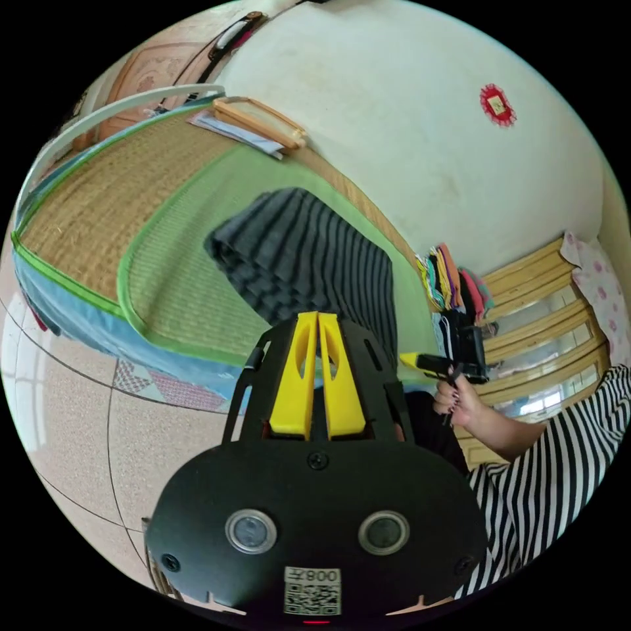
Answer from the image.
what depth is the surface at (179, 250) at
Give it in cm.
Around 20.3cm
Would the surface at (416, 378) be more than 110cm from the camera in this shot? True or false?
False
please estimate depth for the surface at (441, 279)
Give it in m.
Around 1.039m
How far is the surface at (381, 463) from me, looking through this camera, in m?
Around 0.045m
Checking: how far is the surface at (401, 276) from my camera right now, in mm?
Around 828mm
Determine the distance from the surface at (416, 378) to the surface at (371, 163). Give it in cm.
Around 110.4cm
